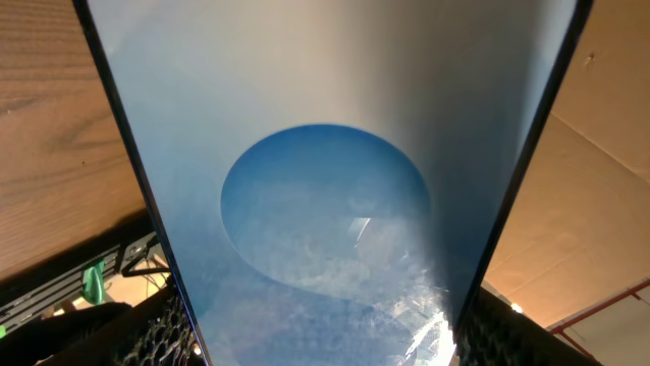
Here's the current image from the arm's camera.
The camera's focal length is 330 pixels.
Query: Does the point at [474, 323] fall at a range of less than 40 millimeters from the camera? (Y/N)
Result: N
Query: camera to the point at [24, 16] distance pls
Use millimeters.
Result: 179 millimeters
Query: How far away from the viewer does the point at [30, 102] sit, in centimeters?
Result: 21.2 centimeters
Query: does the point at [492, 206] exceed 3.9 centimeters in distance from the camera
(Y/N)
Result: Y
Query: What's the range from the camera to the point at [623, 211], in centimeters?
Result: 67.0 centimeters
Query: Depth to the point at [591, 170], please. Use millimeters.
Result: 673 millimeters
